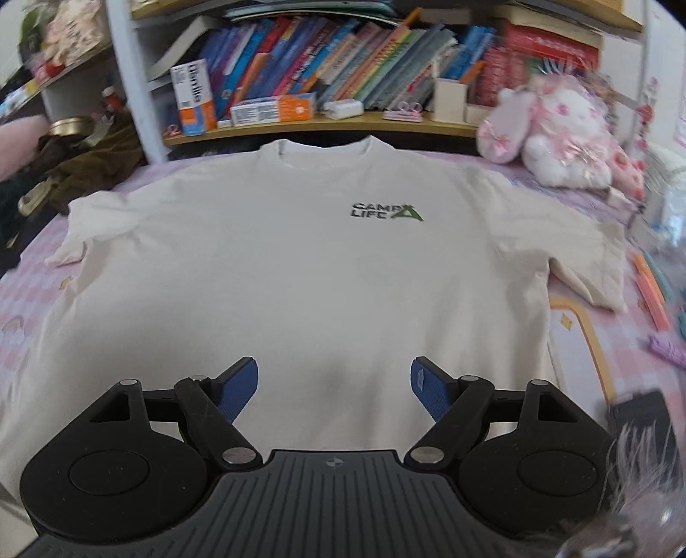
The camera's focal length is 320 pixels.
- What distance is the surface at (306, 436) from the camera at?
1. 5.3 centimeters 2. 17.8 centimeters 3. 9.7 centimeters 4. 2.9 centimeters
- 2
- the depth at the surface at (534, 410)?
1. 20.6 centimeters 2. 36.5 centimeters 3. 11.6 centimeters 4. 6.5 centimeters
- 4
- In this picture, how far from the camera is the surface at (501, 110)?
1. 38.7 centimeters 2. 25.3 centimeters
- 1
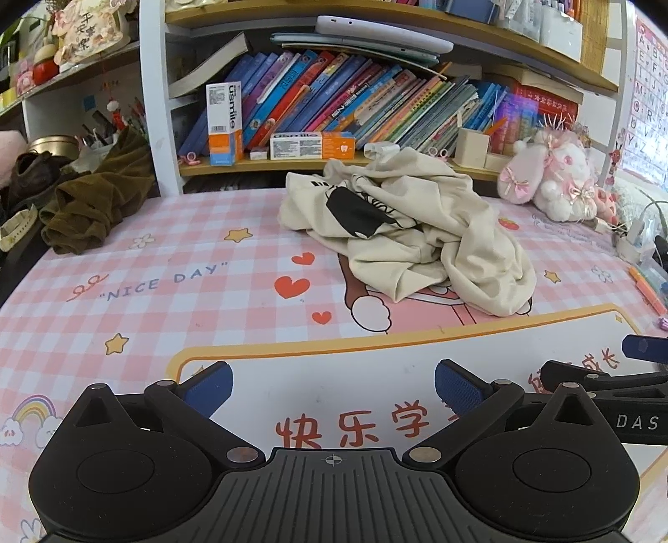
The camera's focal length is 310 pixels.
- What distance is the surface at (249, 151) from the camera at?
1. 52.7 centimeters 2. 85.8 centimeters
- 1
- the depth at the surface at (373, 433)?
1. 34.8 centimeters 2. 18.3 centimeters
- 2
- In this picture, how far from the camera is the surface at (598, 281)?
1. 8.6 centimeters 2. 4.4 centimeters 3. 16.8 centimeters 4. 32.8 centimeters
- 4
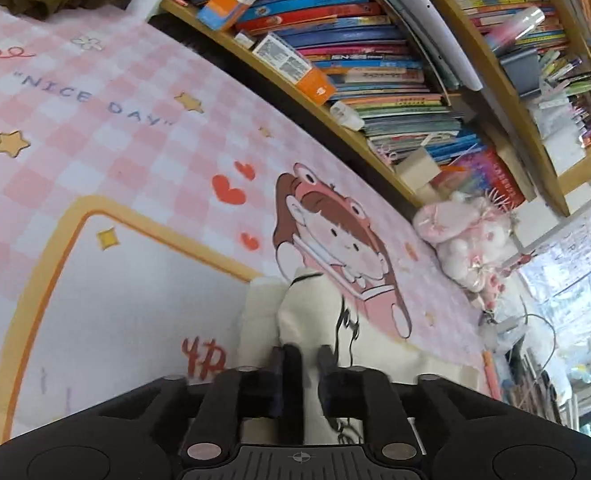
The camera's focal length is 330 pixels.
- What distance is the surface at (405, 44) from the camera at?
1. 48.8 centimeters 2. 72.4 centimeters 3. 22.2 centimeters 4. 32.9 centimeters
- 1
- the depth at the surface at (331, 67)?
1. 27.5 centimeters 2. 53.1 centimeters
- 2
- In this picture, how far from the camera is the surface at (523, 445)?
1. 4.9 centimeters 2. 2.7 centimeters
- 1
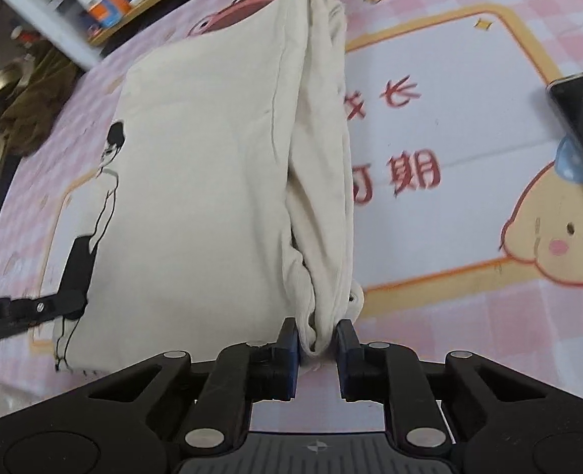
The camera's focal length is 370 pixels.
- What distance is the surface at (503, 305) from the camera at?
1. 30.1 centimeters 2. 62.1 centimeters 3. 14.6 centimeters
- 3
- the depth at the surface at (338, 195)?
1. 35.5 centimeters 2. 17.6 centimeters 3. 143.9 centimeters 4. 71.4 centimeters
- 2
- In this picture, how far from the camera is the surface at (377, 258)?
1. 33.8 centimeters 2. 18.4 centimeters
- 2
